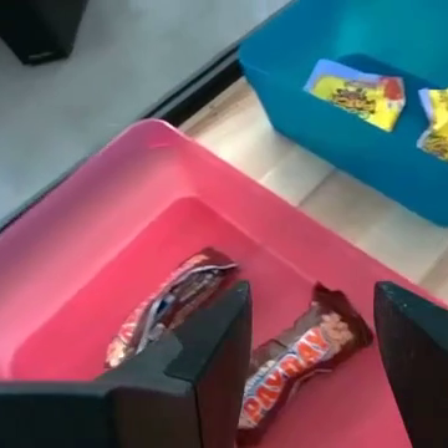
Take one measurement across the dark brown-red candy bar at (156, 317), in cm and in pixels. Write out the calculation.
Real span ≈ 9.2 cm
Endpoints: (106, 364), (225, 255)
Span in the image = √((225 - 106)² + (364 - 255)²) = 161 px
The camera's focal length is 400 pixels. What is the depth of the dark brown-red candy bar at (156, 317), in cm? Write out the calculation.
Depth = focal length · real span / span in the image = 400 · 9.2 / 161 = 22.9 cm
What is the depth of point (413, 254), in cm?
24.6
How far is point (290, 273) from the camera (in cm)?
25.3
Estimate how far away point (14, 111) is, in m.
1.840
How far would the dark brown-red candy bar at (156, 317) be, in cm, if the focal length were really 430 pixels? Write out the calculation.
Depth = focal length · real span / span in the image = 430 · 9.2 / 161 = 24.6 cm
